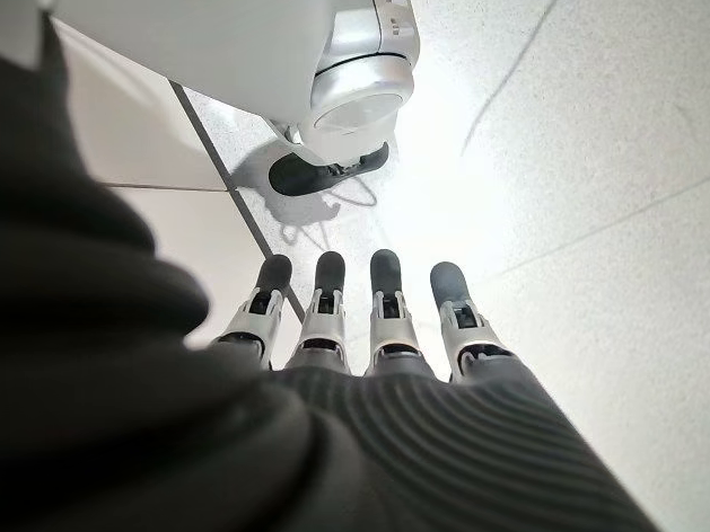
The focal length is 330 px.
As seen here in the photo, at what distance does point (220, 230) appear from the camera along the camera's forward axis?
37.8cm

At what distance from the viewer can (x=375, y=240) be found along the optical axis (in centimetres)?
51.7

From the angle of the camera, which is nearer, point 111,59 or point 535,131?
point 111,59

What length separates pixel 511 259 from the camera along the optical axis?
1.693ft

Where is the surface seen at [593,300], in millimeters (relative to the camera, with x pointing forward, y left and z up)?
(514, -345, -50)

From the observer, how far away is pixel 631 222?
0.496 metres

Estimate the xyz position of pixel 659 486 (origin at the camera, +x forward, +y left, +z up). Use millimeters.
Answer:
(537, -473, -343)

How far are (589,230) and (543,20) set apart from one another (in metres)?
0.293

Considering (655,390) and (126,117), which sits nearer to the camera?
(126,117)

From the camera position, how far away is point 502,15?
0.473m

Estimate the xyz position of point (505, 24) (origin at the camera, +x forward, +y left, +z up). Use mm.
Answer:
(474, -204, 330)

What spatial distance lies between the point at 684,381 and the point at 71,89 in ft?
2.673

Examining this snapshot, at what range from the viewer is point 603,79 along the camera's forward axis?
0.476m

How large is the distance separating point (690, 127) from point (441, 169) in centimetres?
32.9

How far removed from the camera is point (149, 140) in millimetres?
322

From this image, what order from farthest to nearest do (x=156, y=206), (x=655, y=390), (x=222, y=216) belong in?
1. (x=655, y=390)
2. (x=222, y=216)
3. (x=156, y=206)

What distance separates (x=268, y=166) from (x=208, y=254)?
0.224 m

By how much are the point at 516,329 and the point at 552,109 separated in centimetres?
31.7

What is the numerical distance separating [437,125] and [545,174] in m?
0.167

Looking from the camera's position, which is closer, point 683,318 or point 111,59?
point 111,59

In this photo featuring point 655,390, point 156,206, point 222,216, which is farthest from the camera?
point 655,390

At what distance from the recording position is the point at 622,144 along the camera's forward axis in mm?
484

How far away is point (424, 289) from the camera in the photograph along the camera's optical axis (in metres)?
0.527
